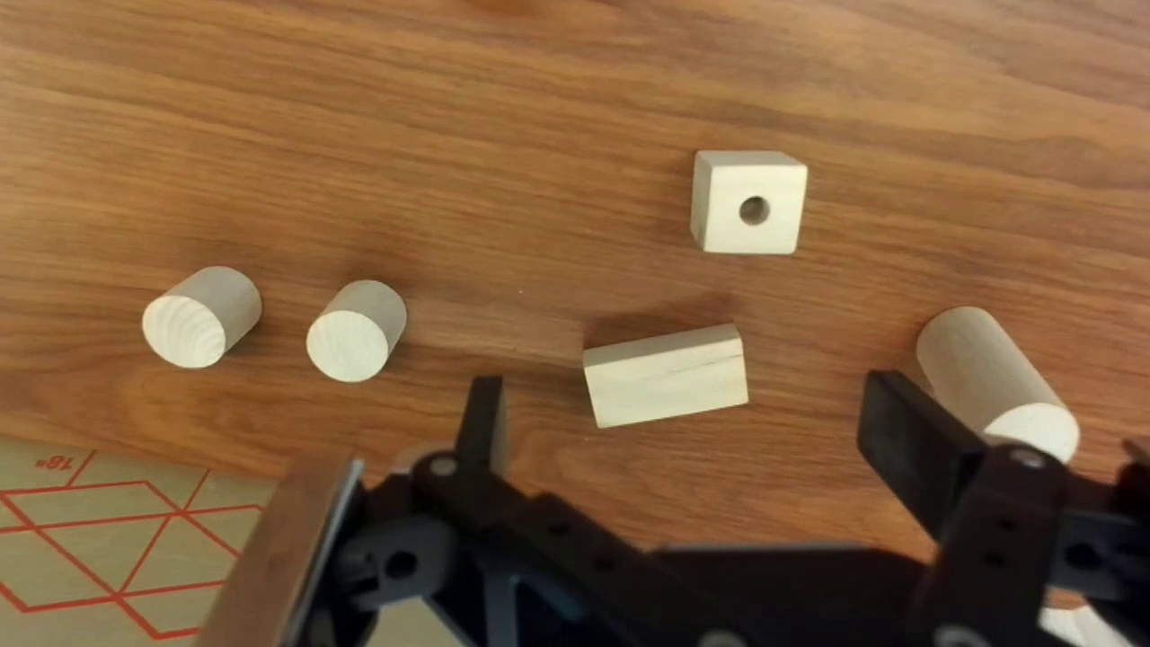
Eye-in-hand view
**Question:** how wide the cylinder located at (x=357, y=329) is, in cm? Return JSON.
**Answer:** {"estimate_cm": 2.8}

